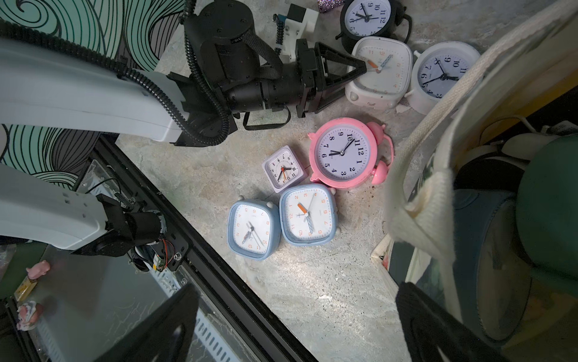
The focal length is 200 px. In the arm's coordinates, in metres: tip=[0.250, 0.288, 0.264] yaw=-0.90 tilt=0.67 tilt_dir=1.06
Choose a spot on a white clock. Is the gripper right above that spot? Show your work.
White clock: at (376, 91)
Going straight down, the gripper lands at: (338, 236)
Error right in the picture ≈ 0.062 m
Error up in the picture ≈ 0.204 m
Picture right, in the arm's axes = (cos(yaw), sin(yaw)) = (cos(-0.90), sin(-0.90)) = (0.622, -0.783)
Picture up, in the arm's axes = (-sin(yaw), cos(yaw)) = (0.783, 0.622)
Move = error right × picture right + error up × picture up = 0.062 × (0.622, -0.783) + 0.204 × (0.783, 0.622) = (0.198, 0.078) m
Target = tip + move = (0.250, 0.288) + (0.198, 0.078) = (0.448, 0.366) m
Length of the move = √(0.198² + 0.078²) = 0.213 m
Lined up (within 0.02 m)? 0.213 ≥ 0.02, so no
